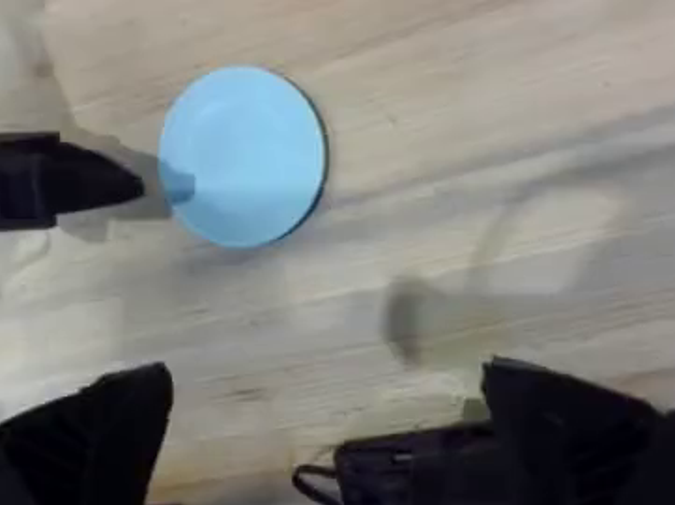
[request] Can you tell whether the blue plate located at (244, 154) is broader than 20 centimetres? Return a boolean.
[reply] false
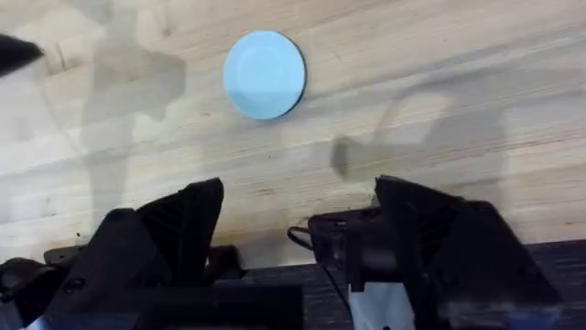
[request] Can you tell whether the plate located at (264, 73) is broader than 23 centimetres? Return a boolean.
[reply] false
